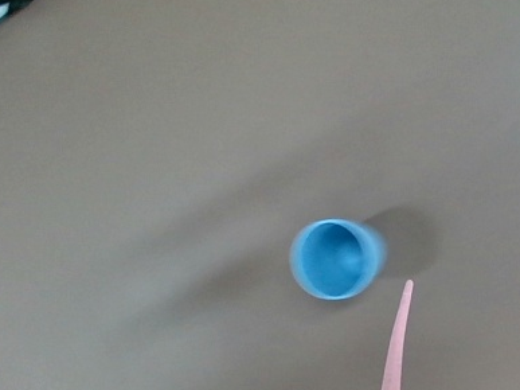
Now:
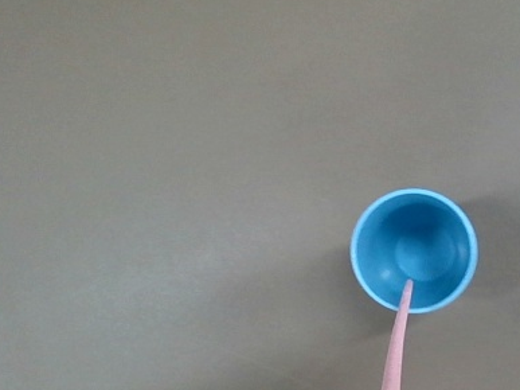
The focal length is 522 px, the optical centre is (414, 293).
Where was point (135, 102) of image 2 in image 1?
[149, 172]
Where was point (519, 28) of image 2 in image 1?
[401, 80]
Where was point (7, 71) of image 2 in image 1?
[63, 163]
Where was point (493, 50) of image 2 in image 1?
[385, 99]
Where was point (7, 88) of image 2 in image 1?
[65, 174]
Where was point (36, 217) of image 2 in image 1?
[100, 260]
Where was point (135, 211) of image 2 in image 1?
[163, 248]
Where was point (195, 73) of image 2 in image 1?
[185, 145]
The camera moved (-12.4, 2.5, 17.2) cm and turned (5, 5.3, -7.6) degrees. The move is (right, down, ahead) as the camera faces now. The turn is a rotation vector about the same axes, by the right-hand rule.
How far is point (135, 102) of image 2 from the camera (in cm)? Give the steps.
Same point in image 1: (149, 172)
Lens distortion: small
With the camera's turn undone = (149, 172) rotated by (-5, -5.3, 7.6) degrees = (108, 176)
Disparity in y = 176 - 102 = 74 px
Pixels from centre = 176 - 293 = -117 px
Depth = (focal length × move down - pixels from centre × move ahead) / disparity = (522 × 2.5 - (-117) × 17.2) / 74 = (1305 - (-2012.4)) / 74 = 3317.4 / 74 = 44.8 cm
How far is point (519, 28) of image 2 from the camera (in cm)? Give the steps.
Same point in image 1: (401, 80)
Lens distortion: small
With the camera's turn undone = (401, 80) rotated by (-5, -5.3, 7.6) degrees = (378, 128)
Disparity in x = 378 - 519 = -141 px
Pixels from centre = 378 - 414 = -36 px
Depth = (focal length × move right - pixels from centre × move ahead) / disparity = (522 × (-12.4) - (-36) × 17.2) / (-141) = (-6472.8 - (-619.2)) / (-141) = -5853.6 / (-141) = 41.5 cm
